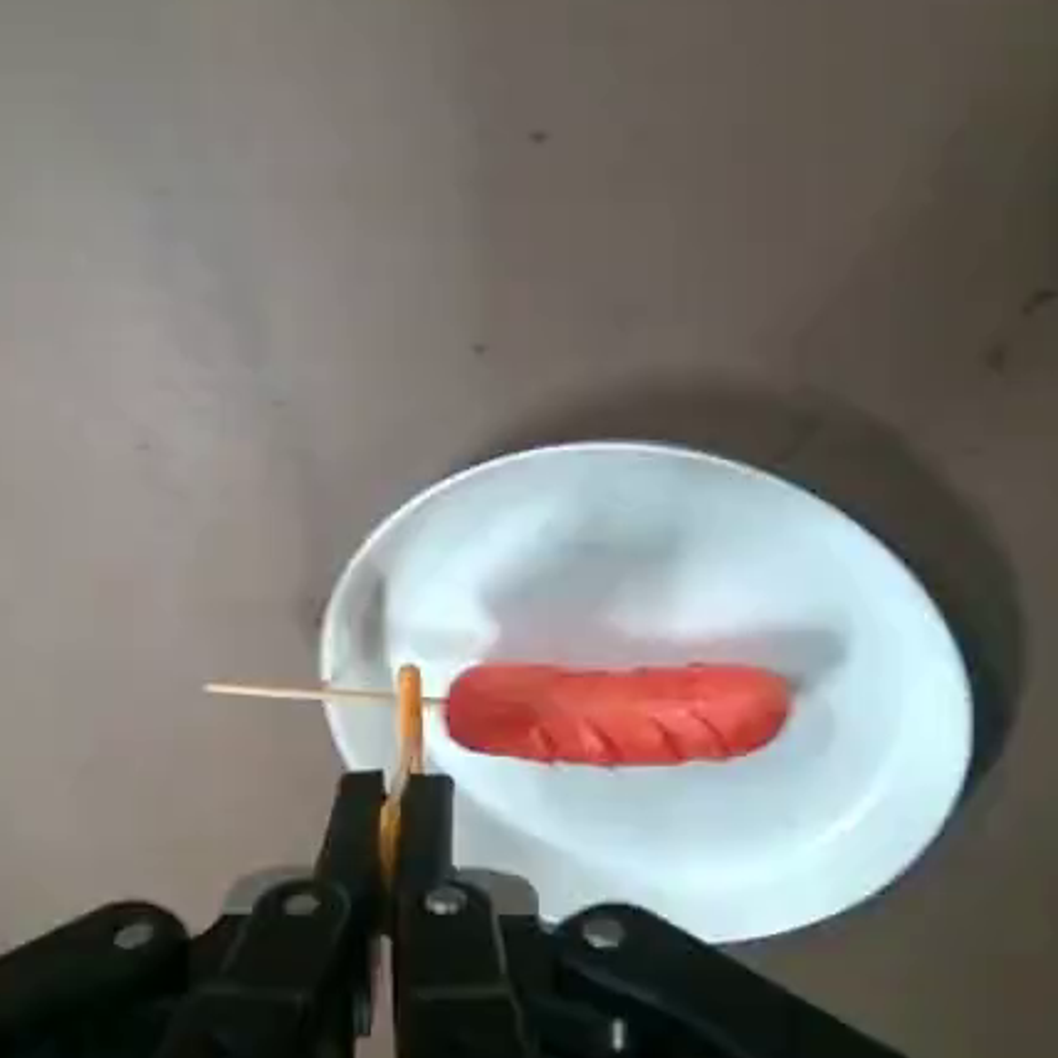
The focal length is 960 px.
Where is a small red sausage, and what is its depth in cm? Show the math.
Location: (619, 710)
Endpoints: (441, 714), (787, 714)
Size in pixels = 787 - 441 = 346 px
Actual size ≈ 9.6 cm
Distance = focal length · actual size / size in pixels = 960 · 9.6 / 346 = 26.6 cm
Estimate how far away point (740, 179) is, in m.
0.218
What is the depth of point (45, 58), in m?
0.248
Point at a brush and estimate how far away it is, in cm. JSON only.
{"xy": [406, 740], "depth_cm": 17.8}
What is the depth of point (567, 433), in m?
0.260
